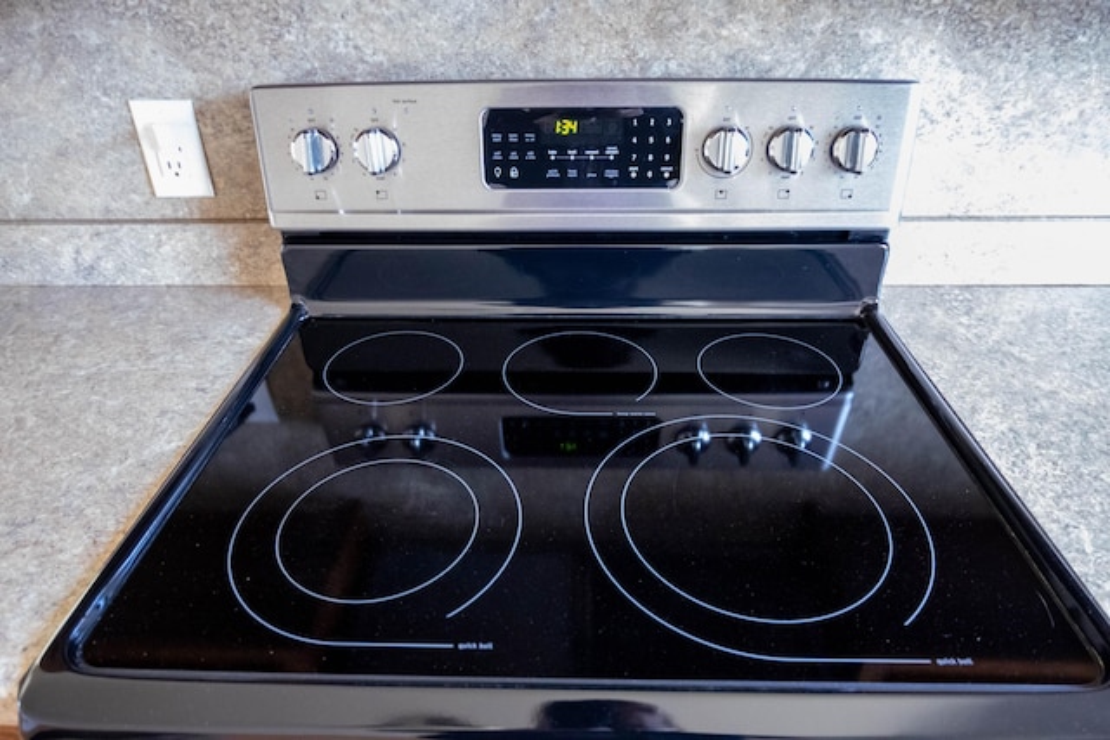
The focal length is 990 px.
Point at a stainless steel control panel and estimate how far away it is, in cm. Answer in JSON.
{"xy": [585, 153], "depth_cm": 104.8}
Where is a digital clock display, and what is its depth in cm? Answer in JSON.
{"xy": [581, 148], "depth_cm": 104.6}
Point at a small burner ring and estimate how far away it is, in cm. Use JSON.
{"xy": [786, 347], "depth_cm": 111.5}
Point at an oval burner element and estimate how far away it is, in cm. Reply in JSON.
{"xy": [580, 373], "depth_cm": 107.0}
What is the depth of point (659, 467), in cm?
92.9
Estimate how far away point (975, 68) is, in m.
1.08
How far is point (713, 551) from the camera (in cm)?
83.5
